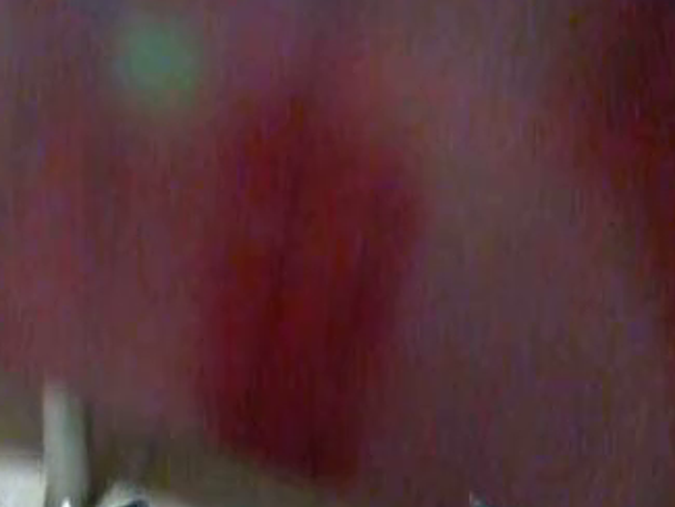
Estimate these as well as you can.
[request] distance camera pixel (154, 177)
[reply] Approximately 42.5 centimeters
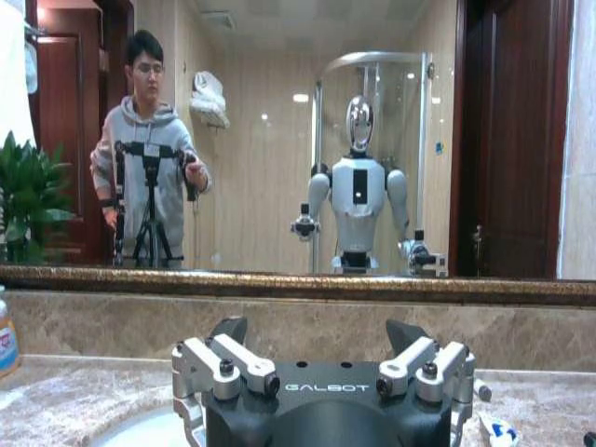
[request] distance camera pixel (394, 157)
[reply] Approximately 165.7 centimeters
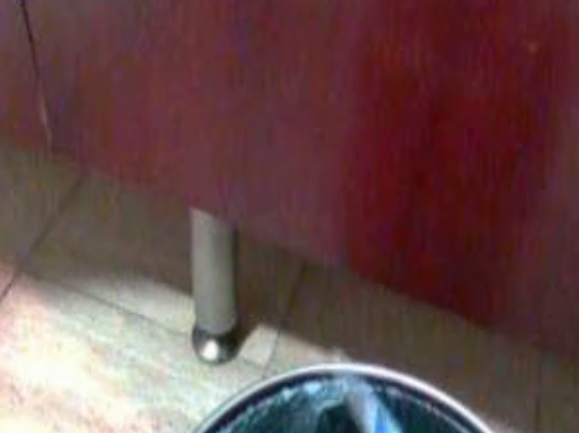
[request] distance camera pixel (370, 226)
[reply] Approximately 45.9 centimeters
